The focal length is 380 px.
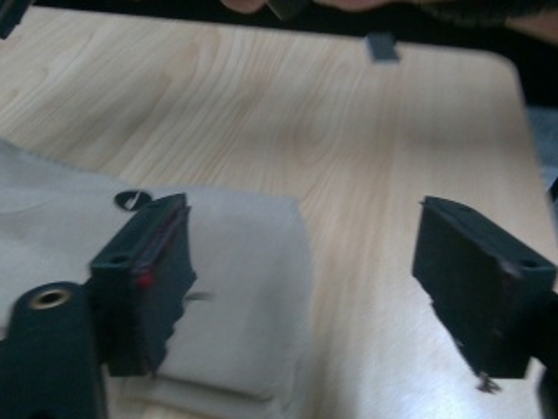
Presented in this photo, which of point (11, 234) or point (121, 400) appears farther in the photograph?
point (11, 234)

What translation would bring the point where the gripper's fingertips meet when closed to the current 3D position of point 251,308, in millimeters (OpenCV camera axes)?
(-18, 35, 50)

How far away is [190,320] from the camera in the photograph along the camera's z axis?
0.158 m

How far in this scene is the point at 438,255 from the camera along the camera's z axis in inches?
3.63

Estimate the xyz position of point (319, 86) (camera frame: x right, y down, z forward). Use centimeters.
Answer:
(3.1, -9.3, 28.8)

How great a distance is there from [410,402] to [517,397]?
0.129ft

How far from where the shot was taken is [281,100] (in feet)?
0.905

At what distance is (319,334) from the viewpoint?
0.513 feet

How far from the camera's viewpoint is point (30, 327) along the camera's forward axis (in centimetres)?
5.9

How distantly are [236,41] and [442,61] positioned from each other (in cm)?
17.8

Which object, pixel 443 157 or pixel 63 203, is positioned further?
pixel 443 157

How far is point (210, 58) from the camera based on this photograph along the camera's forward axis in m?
0.321

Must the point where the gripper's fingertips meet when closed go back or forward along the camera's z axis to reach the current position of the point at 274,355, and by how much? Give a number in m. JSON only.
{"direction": "forward", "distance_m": 0.036}

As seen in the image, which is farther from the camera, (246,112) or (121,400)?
(246,112)

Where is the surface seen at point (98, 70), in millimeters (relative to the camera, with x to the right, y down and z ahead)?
(-150, -115, 309)

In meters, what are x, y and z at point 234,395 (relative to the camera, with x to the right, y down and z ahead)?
(-0.017, 0.069, 0.139)

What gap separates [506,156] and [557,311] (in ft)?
0.632

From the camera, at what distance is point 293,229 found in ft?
0.637

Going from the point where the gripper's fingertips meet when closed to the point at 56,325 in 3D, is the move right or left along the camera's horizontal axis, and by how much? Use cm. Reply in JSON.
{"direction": "left", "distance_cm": 4.2}

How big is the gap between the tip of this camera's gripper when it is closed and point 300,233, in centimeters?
7.9

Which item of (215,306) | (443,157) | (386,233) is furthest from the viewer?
(443,157)

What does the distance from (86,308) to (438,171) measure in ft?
0.681

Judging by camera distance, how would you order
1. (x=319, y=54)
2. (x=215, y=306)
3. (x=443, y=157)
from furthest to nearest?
(x=319, y=54) > (x=443, y=157) > (x=215, y=306)

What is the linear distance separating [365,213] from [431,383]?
0.285 ft

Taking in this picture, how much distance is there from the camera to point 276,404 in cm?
13.7

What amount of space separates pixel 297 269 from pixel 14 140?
0.208 metres

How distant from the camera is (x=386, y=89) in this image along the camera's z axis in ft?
0.930
